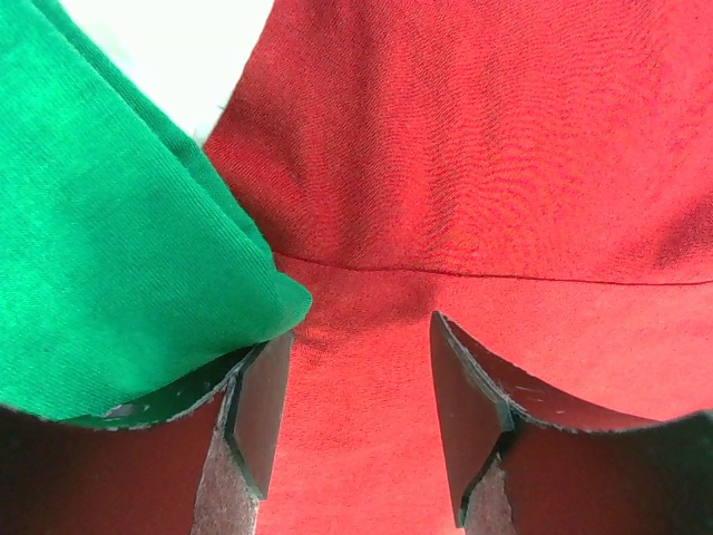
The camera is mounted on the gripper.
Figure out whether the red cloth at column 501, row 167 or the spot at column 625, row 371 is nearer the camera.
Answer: red cloth at column 501, row 167
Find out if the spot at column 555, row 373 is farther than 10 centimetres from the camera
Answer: yep
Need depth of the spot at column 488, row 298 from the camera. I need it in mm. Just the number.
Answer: 162
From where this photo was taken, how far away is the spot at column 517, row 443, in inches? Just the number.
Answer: 2.6
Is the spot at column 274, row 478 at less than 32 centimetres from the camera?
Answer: yep
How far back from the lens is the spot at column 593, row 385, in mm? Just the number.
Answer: 198
